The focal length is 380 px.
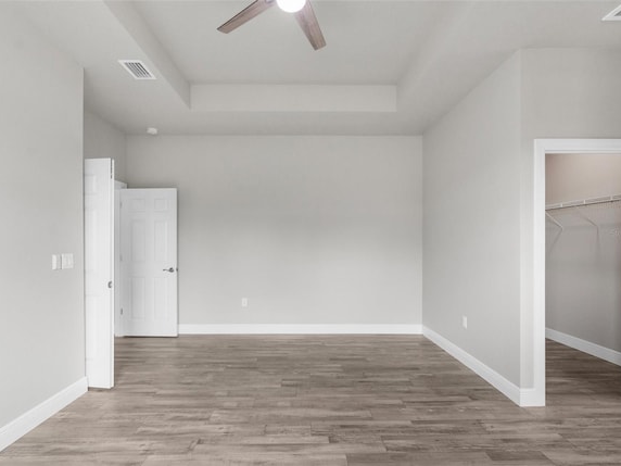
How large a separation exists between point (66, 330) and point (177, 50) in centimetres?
265

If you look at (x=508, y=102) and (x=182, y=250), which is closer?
(x=508, y=102)

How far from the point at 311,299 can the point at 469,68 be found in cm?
342

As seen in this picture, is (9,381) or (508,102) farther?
(508,102)

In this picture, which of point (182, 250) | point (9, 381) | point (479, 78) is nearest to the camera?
point (9, 381)

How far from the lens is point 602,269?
4.30 m

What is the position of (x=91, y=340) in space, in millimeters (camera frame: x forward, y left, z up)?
(3290, 1919, -942)

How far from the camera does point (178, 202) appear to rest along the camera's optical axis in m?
5.36

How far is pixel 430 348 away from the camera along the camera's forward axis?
4.69 m

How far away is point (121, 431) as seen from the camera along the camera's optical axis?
2.58 metres

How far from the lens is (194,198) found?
5369mm

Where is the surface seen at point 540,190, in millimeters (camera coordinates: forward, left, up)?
(3041, -1807, 334)

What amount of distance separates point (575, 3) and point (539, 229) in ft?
5.08

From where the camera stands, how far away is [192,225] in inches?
211

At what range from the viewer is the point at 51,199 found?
2843 millimetres

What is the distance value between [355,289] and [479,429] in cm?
288

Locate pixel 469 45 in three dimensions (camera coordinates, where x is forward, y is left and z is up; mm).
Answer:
(2975, -1229, 1454)

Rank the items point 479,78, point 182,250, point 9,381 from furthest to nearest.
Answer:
1. point 182,250
2. point 479,78
3. point 9,381

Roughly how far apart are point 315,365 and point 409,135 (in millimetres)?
3434

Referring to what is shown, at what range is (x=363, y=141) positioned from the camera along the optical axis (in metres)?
5.44

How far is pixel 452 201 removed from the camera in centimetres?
440

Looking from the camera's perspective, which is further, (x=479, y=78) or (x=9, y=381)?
(x=479, y=78)

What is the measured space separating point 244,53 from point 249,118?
1.05 metres
